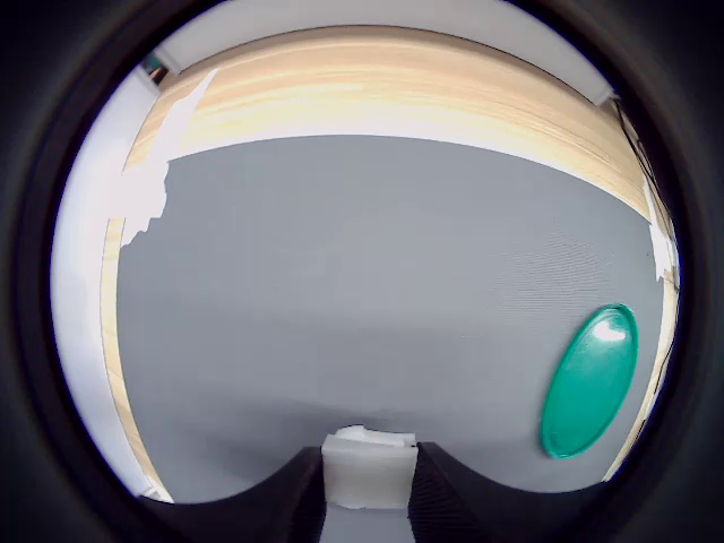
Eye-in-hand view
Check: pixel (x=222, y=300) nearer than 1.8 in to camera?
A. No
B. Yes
A. No

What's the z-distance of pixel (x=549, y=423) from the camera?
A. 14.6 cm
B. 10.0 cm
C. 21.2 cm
B. 10.0 cm

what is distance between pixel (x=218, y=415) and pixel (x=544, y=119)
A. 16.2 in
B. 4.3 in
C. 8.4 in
C. 8.4 in

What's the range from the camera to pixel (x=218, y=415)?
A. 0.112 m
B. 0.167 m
A. 0.112 m

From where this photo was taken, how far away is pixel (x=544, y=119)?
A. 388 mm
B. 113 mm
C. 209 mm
B. 113 mm

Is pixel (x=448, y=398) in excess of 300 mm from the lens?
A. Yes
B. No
B. No

